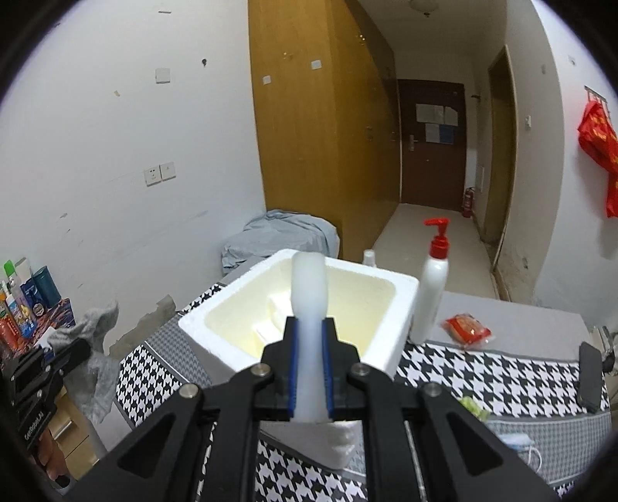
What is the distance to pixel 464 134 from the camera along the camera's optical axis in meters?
2.554

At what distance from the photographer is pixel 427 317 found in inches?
12.25

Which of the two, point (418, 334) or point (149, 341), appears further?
point (149, 341)

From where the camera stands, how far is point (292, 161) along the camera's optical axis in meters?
1.420

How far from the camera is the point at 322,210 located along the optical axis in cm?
149.1

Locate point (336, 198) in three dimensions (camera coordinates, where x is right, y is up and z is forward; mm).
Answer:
(165, 396, 1405)

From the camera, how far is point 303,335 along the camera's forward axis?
111 mm

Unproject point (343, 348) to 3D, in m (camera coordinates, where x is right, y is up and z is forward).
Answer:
(0.014, -0.035, 0.092)

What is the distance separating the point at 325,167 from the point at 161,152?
0.928 m

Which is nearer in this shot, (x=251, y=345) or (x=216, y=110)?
(x=251, y=345)

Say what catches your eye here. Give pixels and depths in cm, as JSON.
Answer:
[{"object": "soft white strip", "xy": [309, 294], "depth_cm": 13.3}, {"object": "black-and-white houndstooth cover", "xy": [483, 375], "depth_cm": 25.8}, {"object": "open box", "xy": [216, 324], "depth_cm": 21.7}, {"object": "red snack packet", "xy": [467, 330], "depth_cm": 31.6}]

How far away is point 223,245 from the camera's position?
4.588 ft

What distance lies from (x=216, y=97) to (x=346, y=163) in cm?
91.2

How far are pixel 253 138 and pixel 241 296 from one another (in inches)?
58.92

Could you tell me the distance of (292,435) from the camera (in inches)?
6.96

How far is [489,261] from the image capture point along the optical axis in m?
1.887

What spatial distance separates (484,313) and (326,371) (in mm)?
447

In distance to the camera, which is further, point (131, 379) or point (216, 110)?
point (216, 110)
